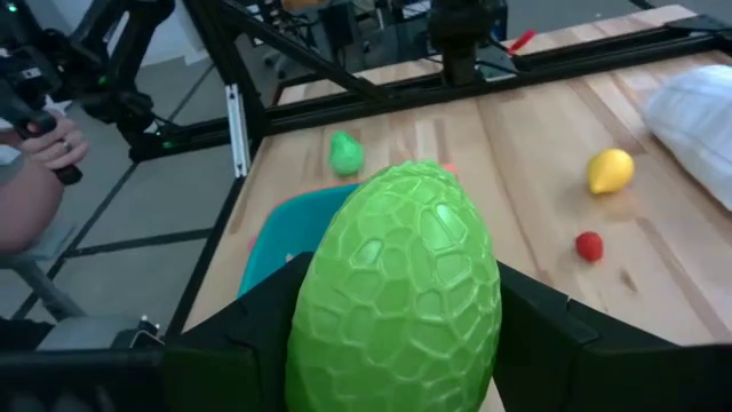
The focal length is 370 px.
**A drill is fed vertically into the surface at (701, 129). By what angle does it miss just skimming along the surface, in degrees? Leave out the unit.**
30

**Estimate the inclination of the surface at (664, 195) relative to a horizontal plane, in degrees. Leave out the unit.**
0

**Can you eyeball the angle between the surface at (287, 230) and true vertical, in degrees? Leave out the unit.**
7

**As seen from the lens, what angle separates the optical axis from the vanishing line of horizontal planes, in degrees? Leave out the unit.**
43

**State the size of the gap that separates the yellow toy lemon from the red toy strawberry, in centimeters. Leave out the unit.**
6

